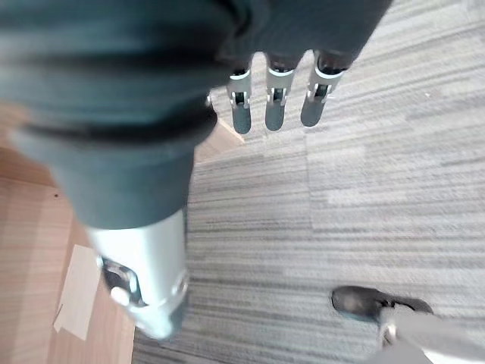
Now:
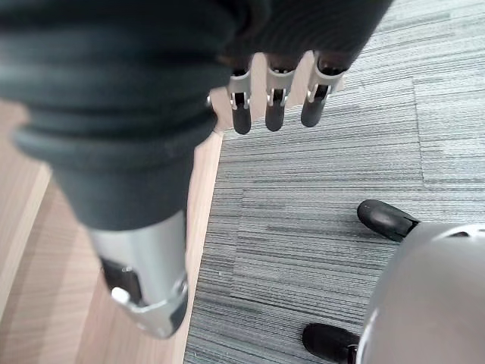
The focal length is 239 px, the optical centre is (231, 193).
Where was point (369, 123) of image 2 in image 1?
[271, 173]
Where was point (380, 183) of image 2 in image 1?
[279, 232]
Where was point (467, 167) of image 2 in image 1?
[347, 217]
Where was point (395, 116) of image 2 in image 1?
[290, 165]
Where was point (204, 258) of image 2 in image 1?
hidden
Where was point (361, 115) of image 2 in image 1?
[264, 164]
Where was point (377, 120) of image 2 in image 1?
[276, 169]
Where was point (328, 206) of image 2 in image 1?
[238, 256]
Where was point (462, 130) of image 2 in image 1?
[344, 179]
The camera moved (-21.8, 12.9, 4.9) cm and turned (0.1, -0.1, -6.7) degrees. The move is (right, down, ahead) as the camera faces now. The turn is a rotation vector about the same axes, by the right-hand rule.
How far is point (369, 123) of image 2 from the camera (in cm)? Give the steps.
Same point in image 1: (271, 173)
Lens distortion: small
Corrected for the turn = (271, 173) rotated by (-0.1, 0.1, 6.7) degrees = (273, 178)
Disparity in x = 273 - 369 = -96 px
Pixels from centre = 273 - 231 = 42 px
Depth = (focal length * move right - pixels from centre * move ahead) / disparity = (239 * (-21.8) - 42 * 4.9) / (-96) = (-5210.2 - 205.8) / (-96) = -5416 / (-96) = 56.4 cm
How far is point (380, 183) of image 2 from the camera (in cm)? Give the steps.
Same point in image 1: (279, 232)
Lens distortion: small
Corrected for the turn = (279, 232) rotated by (-0.1, 0.1, 6.7) degrees = (275, 238)
Disparity in x = 275 - 380 = -105 px
Pixels from centre = 275 - 231 = 44 px
Depth = (focal length * move right - pixels from centre * move ahead) / disparity = (239 * (-21.8) - 44 * 4.9) / (-105) = (-5210.2 - 215.6) / (-105) = -5425.8 / (-105) = 51.7 cm
